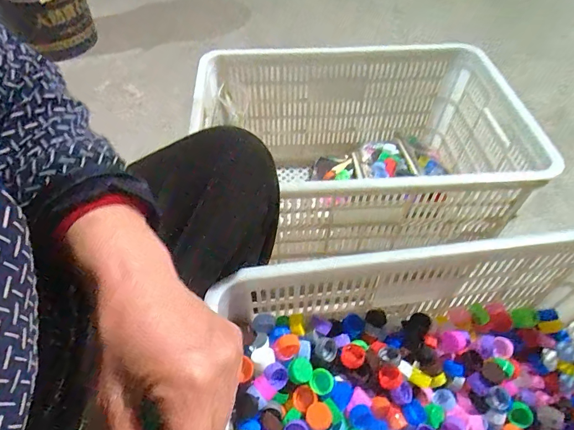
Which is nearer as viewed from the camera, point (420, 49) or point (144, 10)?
point (420, 49)

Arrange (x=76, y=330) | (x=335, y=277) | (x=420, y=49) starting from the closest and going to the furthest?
(x=76, y=330) → (x=335, y=277) → (x=420, y=49)

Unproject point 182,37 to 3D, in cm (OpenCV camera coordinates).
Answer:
(-36.0, -61.5, 132.3)

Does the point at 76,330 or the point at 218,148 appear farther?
the point at 218,148

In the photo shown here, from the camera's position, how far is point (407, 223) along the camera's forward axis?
672 mm

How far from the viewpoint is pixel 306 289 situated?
0.534 m

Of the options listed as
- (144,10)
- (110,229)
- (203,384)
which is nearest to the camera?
(203,384)

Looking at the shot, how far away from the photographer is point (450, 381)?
57.7 centimetres

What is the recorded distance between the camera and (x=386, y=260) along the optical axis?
500mm

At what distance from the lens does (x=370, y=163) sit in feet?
3.089

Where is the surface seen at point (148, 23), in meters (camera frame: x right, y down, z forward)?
(-0.496, -0.686, 1.369)

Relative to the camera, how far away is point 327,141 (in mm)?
1012

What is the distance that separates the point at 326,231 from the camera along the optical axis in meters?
0.710

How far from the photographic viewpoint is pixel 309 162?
1.023 metres

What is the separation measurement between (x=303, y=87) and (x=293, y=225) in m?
0.364

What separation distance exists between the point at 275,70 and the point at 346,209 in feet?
1.227

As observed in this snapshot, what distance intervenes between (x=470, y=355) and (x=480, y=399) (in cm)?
6.3

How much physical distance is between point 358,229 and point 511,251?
0.843ft

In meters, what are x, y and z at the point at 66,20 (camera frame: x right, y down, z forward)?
(-0.722, -0.636, 1.248)

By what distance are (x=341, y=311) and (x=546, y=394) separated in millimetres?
357

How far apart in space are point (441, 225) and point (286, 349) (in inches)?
14.45

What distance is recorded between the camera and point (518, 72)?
4.480ft

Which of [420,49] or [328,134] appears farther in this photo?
[328,134]
